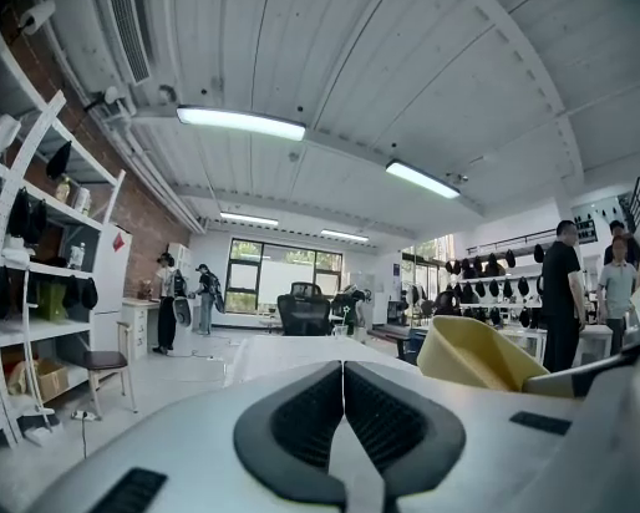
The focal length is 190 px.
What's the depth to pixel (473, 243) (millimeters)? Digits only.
5780
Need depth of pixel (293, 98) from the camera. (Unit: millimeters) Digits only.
1661
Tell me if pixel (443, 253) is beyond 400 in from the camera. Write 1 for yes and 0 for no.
0
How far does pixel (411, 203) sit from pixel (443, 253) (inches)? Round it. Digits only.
138
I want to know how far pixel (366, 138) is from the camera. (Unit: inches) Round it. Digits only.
82
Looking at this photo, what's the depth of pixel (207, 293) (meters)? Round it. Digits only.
3.96
